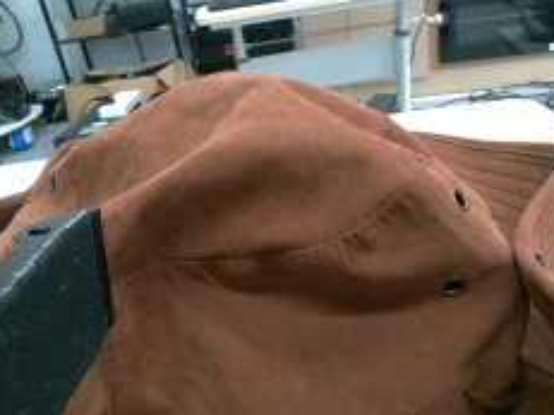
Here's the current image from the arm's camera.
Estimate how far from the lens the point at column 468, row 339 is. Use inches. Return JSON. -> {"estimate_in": 6.4}
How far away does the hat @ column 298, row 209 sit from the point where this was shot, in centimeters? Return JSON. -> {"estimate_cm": 15.7}
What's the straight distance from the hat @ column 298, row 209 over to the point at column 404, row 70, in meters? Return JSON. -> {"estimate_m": 1.919}
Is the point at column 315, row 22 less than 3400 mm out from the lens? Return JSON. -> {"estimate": true}
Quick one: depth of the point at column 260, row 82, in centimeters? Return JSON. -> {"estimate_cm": 18.4}
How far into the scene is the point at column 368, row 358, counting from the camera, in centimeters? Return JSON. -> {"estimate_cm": 16.6}
